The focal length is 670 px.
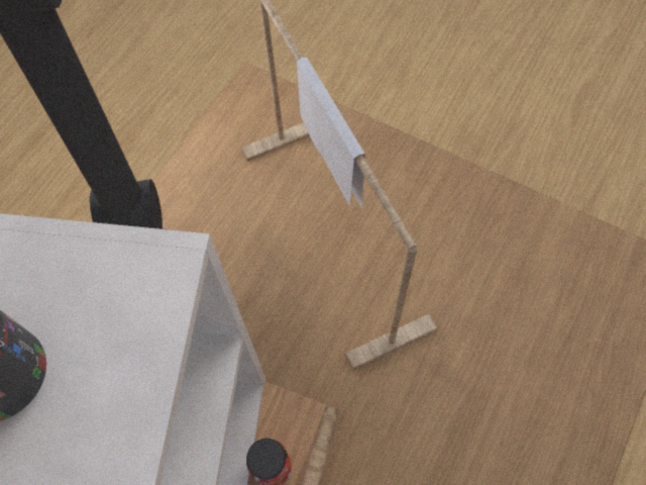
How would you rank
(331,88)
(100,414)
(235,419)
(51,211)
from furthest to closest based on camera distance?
(331,88) → (51,211) → (235,419) → (100,414)

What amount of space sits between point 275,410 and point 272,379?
2.04 inches

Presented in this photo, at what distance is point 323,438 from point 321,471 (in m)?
0.049

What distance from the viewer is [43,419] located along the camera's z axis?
55.4cm

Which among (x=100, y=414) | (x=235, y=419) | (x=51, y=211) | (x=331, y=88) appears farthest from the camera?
(x=331, y=88)

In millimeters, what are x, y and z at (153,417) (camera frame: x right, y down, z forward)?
(-140, 145, 552)

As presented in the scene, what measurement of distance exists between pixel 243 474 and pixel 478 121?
4.699 ft

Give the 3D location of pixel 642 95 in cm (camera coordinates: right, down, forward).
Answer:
(101.6, -46.7, 212.0)

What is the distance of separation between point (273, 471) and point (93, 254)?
464 millimetres

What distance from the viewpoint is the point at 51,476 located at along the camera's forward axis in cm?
53.4

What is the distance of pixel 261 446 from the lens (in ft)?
3.117

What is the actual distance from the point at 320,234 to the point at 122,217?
1.224ft

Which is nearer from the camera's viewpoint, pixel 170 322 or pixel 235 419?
pixel 170 322

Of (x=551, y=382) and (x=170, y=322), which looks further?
(x=551, y=382)

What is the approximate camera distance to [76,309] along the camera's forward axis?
0.596 metres

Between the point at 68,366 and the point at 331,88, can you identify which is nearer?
the point at 68,366

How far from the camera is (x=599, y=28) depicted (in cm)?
224.5

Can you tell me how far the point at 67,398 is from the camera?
0.561 meters

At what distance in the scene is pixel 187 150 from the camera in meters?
1.305

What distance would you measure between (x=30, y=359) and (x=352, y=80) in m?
1.781

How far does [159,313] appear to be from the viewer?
0.592m

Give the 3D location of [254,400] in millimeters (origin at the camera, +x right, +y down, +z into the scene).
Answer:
(-109, 254, 1071)

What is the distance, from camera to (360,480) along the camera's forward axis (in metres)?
1.030
